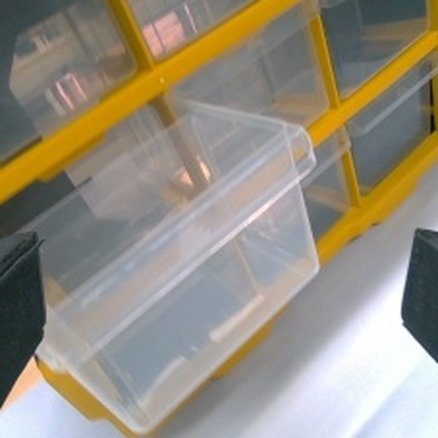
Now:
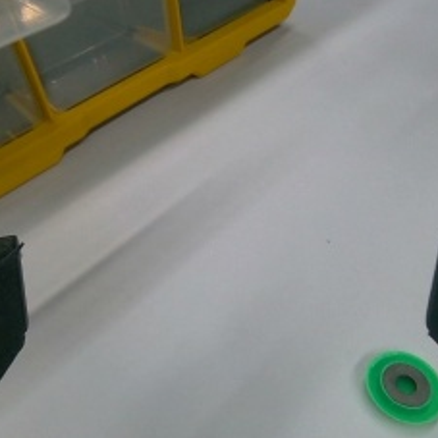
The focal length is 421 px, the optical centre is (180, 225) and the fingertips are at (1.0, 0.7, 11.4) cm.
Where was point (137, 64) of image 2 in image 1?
[323, 228]
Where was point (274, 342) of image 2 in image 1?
out of view
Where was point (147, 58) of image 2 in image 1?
[330, 220]
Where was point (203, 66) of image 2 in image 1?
[383, 214]
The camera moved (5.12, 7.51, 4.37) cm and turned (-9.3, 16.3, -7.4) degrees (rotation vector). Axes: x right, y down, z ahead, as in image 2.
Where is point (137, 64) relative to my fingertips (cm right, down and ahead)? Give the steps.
Match in image 1: (323, 228)
Lens distortion: small
Corrected for the turn = (323, 228) rotated by (9.3, -16.3, 7.4) degrees = (202, 171)
Disparity in y = 171 - 64 = 107 px
Pixels from centre = 171 - 225 = -54 px
Depth = (focal length * move down - pixels from centre * move ahead) / disparity = (421 * 7.51 - (-54) * 4.37) / 107 = (3161.71 - (-235.98)) / 107 = 3397.69 / 107 = 31.8 cm
Right of the camera = (x - centre x) * depth / focal length = (137 - 180) * 31.8 / 421 = -3.2 cm
Down from the camera = (y - centre y) * depth / focal length = (64 - 225) * 31.8 / 421 = -12.2 cm
From the fingertips = (right, down, depth) - fingertips = (-3.2, -12.2, 31.8) - (1.0, 0.7, 11.4) = (-4.2, -12.9, 20.4) cm
If I closed now, would that point be between the fingertips? no
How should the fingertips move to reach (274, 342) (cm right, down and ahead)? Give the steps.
Match in image 1: out of view, so can't triangulate
Depth by eye ~ 19.0 cm
Right of the camera = (x - centre x) * depth / focal length = (274 - 180) * 19.0 / 421 = 4.2 cm
Down from the camera = (y - centre y) * depth / focal length = (342 - 225) * 19.0 / 421 = 5.3 cm
From the fingertips = (right, down, depth) - fingertips = (4.2, 5.3, 19.0) - (1.0, 0.7, 11.4) = (3.2, 4.6, 7.6) cm
If I closed now, would that point be between the fingertips? no
